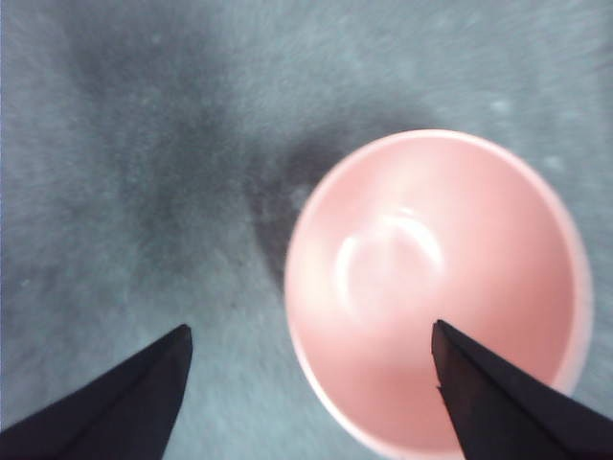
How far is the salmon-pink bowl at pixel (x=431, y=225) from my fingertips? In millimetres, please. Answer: The Euclidean distance from the gripper fingertips to the salmon-pink bowl is 111 millimeters.
